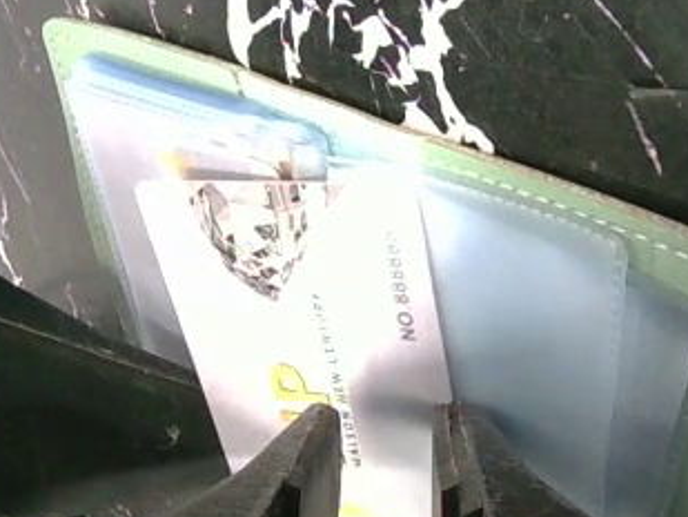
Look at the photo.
For this image, determine the depth of the point at (263, 194). Give it in mm. Roughly is fine. Digits only. -> 150
So is the point at (27, 14) further from the camera than 400 millimeters, would you say? True or false? -> false
Between the point at (154, 16) and the point at (295, 210), which is nearer the lens? -> point at (295, 210)
Between the point at (263, 194) and the point at (154, 16), what's the distance (mm)? Roughly is fine. Digits only. -> 47
Compute the depth of the point at (223, 252) in camera coordinates. Give it in mm. Roughly is fine. Digits only. -> 160
